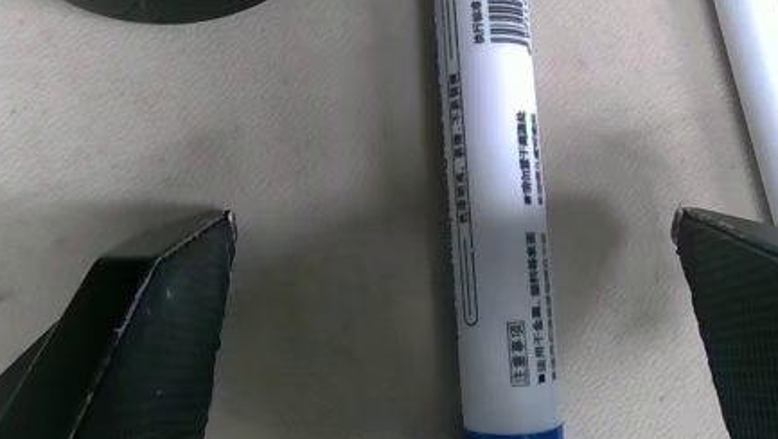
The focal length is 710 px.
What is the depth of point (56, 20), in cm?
10.7
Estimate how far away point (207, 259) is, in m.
0.089
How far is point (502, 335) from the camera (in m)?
0.096
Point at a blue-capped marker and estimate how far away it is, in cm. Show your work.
Pixel: (495, 153)
Edge pixels: (446, 184), (541, 176)
Apparent span = sqrt((541 - 446)^2 + (184 - 176)^2) = 95 px
True span: about 1.4 cm
Distance = focal length * true span / apparent span = 710 * 1.4 / 95 = 10.5 cm
